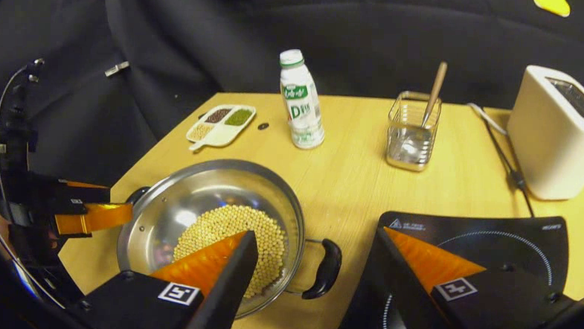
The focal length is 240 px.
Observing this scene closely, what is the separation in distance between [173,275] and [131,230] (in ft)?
0.911

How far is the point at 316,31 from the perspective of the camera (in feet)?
1.969

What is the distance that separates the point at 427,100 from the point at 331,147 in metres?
0.220

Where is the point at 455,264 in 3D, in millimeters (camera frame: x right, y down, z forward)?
(78, 61, 90)

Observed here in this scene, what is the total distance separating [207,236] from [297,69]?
13.37 inches

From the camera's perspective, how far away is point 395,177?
38.5 cm

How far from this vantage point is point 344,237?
1.063 ft

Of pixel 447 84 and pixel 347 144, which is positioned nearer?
pixel 347 144

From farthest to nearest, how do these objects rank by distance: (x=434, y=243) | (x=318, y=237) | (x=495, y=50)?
(x=495, y=50), (x=318, y=237), (x=434, y=243)

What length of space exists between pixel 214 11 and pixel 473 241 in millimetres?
865

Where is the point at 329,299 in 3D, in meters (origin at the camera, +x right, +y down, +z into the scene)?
(0.041, 0.195, 0.255)

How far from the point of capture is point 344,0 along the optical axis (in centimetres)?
50.5

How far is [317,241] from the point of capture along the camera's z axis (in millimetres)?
313

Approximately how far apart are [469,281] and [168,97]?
980mm

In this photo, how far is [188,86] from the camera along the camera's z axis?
782 mm

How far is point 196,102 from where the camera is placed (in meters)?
0.830

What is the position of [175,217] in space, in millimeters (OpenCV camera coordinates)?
(-190, 104, 352)

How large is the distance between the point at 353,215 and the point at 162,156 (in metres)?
0.493

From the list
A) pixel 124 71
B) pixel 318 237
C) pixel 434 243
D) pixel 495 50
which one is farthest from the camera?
pixel 124 71

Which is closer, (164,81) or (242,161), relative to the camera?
(242,161)

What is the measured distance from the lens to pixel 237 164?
35.4 centimetres

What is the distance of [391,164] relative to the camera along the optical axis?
40.0 cm

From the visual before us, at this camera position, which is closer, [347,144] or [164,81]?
[347,144]
